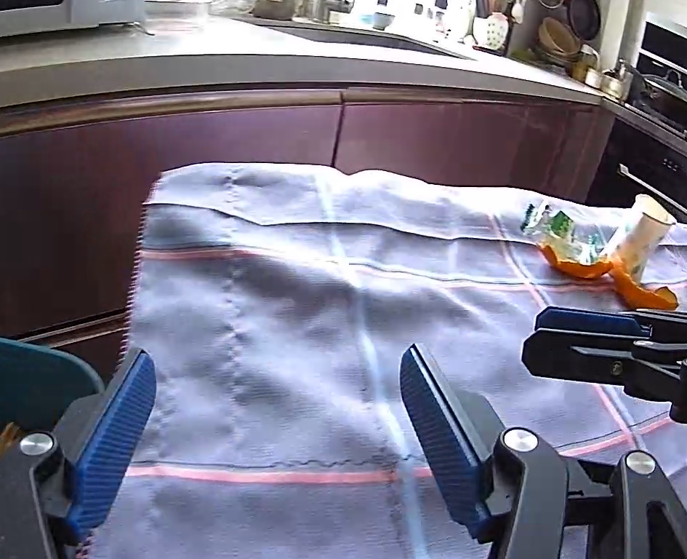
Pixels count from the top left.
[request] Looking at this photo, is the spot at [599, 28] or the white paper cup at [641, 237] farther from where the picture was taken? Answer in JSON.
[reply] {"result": "spot at [599, 28]"}
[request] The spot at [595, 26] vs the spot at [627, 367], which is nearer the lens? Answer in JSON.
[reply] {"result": "spot at [627, 367]"}
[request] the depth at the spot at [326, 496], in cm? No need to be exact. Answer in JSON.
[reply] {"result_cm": 17}
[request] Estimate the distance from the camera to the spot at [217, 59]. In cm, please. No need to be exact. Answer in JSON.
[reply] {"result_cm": 47}
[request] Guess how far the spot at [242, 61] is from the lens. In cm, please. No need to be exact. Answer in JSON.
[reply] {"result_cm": 50}
